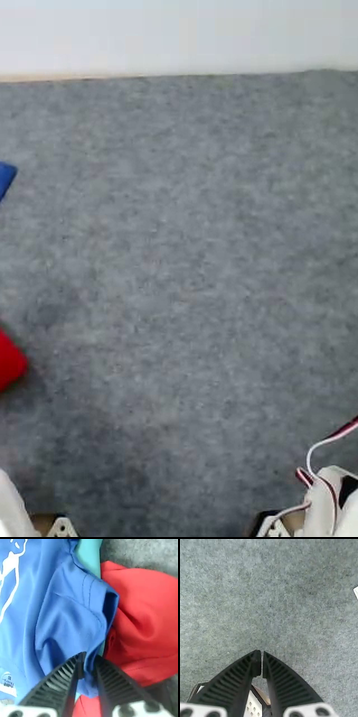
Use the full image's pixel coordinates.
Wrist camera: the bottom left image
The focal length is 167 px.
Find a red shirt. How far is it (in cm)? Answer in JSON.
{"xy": [153, 624], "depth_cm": 10.5}
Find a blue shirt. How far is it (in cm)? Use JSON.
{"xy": [53, 613], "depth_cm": 12.0}
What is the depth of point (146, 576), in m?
0.12
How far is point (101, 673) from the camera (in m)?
0.10
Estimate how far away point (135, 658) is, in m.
0.13
